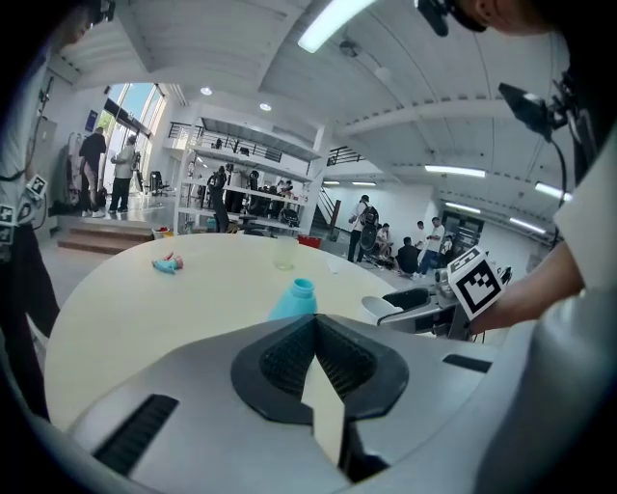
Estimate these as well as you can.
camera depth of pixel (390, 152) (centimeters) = 304.0
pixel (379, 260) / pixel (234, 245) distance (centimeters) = 426.7
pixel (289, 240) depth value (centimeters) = 49.6
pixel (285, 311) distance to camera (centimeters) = 15.4
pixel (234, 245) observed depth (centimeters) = 59.1
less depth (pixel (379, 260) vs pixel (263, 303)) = pixel (263, 303)
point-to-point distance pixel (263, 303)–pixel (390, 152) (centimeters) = 423.6
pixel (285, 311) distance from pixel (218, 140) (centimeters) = 237.2
